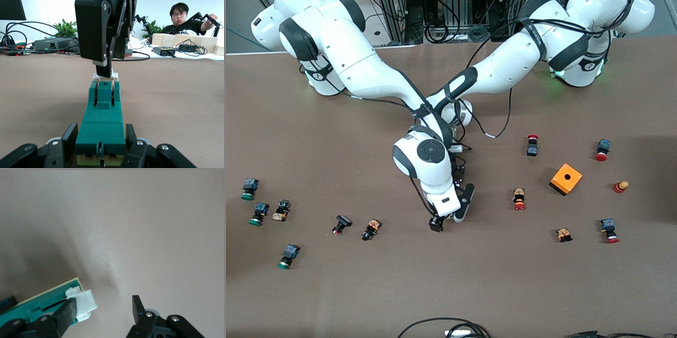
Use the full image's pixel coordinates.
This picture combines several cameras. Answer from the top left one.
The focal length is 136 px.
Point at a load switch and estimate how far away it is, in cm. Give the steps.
Location: (101, 118)
Opposite edges: (82, 119), (122, 117)
Apparent size = √((122 − 82)² + (119 − 117)²) = 40 px
True size ≈ 4.2 cm
Depth = focal length × true size ÷ apparent size = 136 × 4.2 ÷ 40 = 14.3 cm
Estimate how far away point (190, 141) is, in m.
0.157
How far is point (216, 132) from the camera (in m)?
0.172
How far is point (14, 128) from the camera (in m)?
0.171
